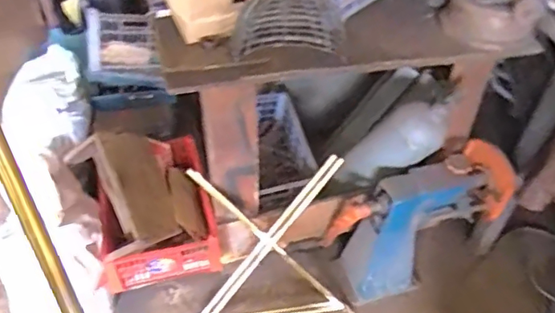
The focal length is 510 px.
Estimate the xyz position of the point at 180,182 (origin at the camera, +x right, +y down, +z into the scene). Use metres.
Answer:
(-0.271, 0.072, 1.401)

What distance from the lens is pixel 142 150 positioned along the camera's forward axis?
1.334 metres

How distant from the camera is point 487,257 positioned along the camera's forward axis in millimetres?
1641

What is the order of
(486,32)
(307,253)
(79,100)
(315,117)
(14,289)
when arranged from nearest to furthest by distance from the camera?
(486,32)
(14,289)
(79,100)
(307,253)
(315,117)

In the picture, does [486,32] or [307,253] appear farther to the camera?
[307,253]

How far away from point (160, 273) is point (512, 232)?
1099 mm

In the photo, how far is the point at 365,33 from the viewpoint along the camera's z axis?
1.258 metres

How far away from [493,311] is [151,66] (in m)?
1.228

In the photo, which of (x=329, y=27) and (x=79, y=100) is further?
(x=79, y=100)

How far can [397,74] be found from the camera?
4.784ft

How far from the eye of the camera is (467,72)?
125.2cm

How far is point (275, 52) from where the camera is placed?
1.180m

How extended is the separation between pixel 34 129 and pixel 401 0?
39.37 inches

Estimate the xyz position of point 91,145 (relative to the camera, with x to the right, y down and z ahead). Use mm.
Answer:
(-450, -27, 1205)

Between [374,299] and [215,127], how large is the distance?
70.9 cm

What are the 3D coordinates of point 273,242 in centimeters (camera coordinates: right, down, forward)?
(-1.2, 23.3, 137.7)

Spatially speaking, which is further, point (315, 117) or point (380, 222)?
point (315, 117)

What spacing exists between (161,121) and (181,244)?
41.0cm

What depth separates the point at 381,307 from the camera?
58.13 inches

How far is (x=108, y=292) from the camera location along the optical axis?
132.1 centimetres

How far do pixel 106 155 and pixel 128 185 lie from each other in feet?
0.334

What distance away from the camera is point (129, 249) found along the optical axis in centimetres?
120.2

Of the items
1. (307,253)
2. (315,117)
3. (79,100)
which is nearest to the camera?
(79,100)
